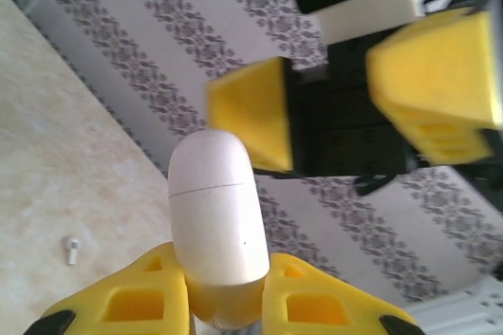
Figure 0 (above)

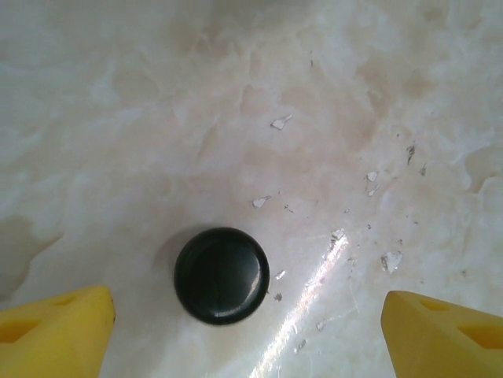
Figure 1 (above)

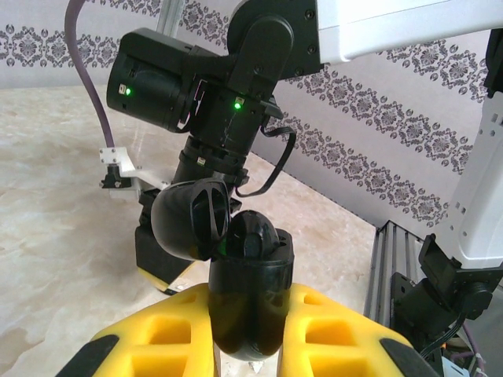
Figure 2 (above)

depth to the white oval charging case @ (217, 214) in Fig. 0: 7.6 cm
